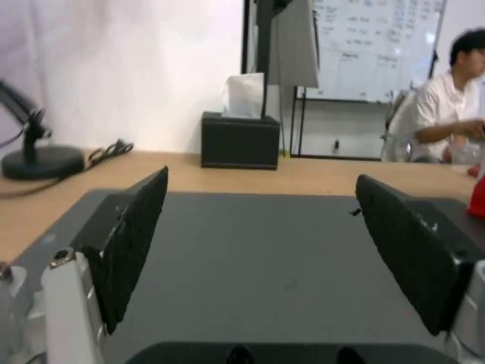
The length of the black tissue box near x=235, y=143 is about 20.1 cm.
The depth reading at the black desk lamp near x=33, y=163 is 51.1 cm.
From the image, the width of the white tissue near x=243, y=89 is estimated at 10.4 cm.
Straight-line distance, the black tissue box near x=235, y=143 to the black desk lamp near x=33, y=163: 44.4 cm.
